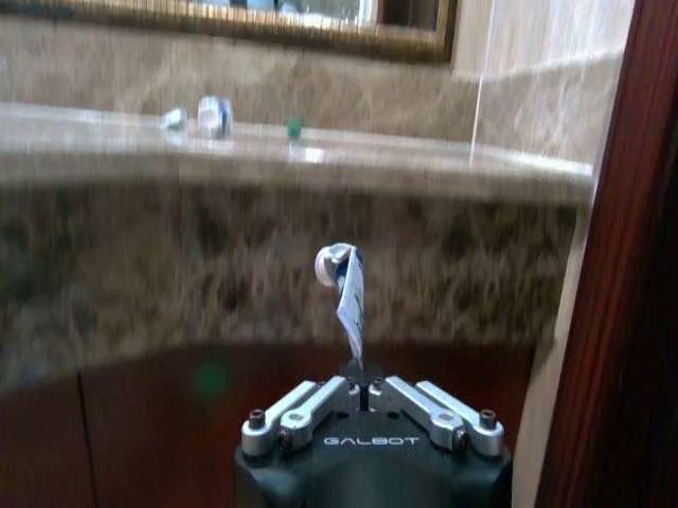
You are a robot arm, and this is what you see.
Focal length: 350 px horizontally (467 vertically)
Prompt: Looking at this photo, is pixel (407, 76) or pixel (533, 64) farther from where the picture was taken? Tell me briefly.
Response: Pixel (407, 76) lies farther out.

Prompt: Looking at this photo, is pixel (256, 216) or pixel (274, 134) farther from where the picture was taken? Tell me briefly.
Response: Pixel (274, 134) lies farther out.

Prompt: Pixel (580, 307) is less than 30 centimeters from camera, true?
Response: no

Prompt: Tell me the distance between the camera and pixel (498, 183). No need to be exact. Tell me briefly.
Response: It's roughly 46 centimeters from the lens.

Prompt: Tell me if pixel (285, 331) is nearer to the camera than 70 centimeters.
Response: yes

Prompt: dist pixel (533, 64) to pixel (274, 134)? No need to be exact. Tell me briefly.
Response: Around 53 centimeters, point to point.

